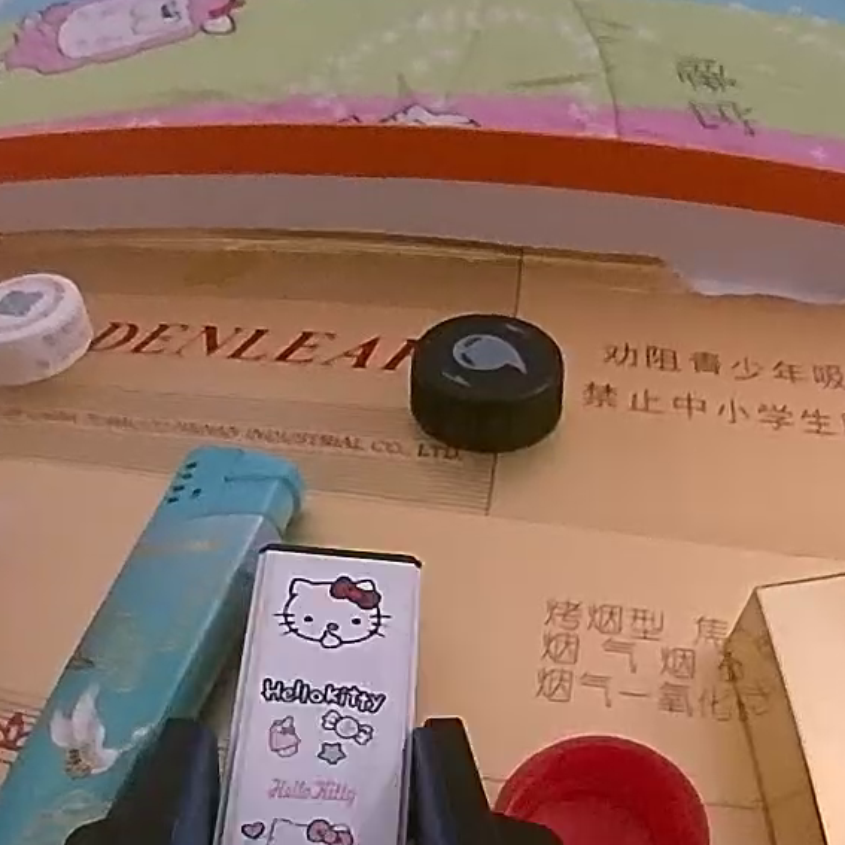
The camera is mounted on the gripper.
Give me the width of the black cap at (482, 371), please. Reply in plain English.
29 mm
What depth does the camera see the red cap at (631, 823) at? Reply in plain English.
Approximately 119 mm.
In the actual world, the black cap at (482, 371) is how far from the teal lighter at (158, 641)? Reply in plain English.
It comes to 77 mm.
